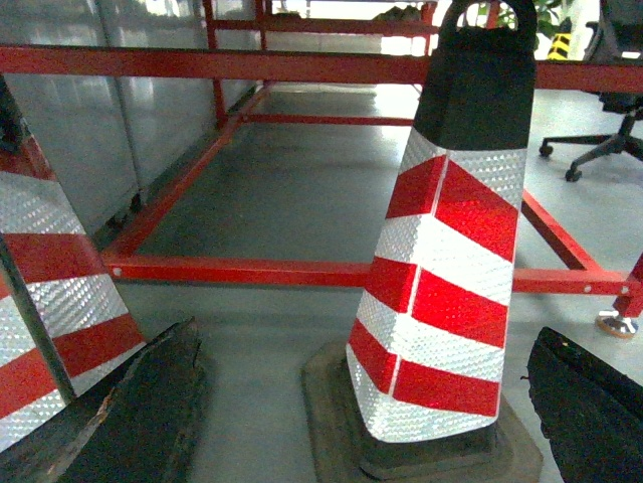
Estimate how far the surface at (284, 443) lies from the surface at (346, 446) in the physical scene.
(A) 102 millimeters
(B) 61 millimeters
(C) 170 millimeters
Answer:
A
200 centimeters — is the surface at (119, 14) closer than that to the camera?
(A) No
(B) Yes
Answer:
B
